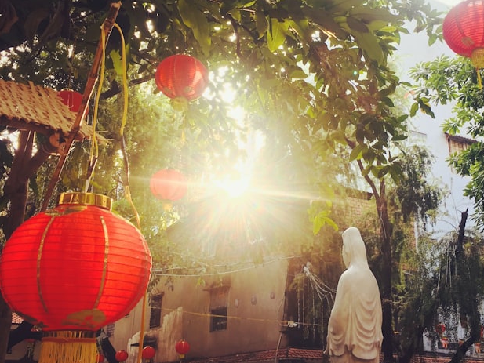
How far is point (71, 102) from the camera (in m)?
4.934
